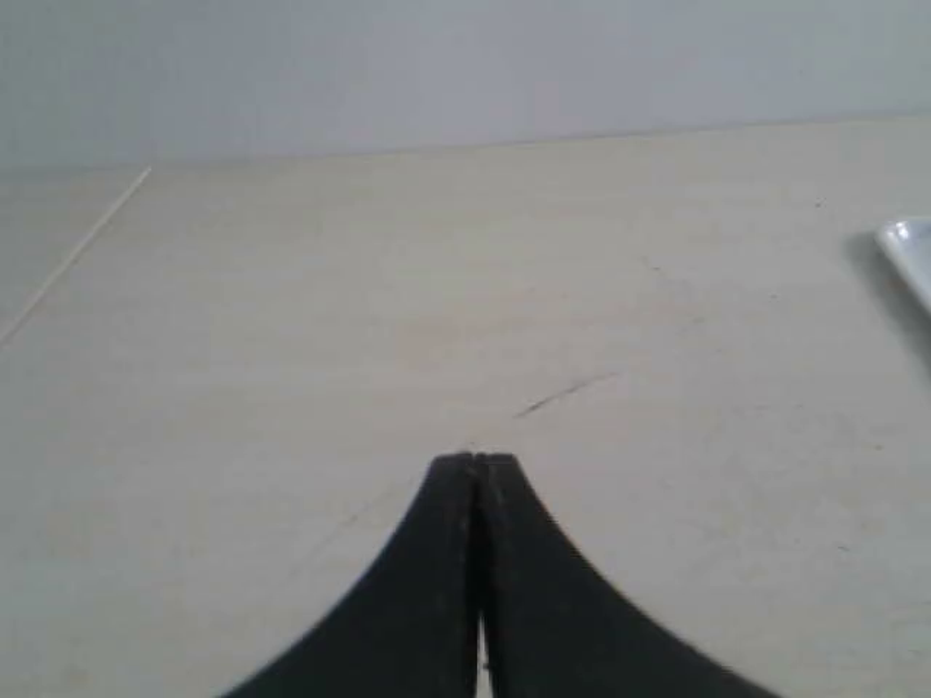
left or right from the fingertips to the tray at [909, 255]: Right
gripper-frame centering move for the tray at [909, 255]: 27.4 centimeters right; 4.9 centimeters down
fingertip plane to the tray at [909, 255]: 33.1 centimeters
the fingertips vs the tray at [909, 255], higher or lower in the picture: Lower
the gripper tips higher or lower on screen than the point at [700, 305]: Lower
